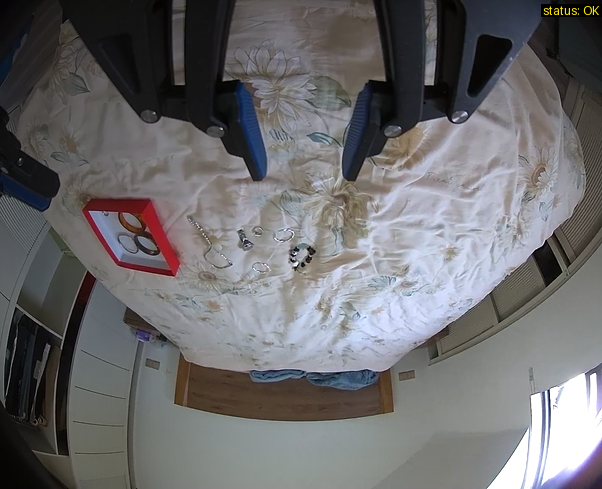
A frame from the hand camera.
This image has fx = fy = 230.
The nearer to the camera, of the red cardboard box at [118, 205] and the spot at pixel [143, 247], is the red cardboard box at [118, 205].
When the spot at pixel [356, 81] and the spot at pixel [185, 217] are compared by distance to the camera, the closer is the spot at pixel [356, 81].
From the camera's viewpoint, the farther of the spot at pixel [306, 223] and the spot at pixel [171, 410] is the spot at pixel [171, 410].
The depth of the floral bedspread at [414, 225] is 39.3 cm.
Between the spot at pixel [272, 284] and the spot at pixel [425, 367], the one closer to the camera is the spot at pixel [272, 284].
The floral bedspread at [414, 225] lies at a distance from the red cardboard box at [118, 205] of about 57.0 cm.
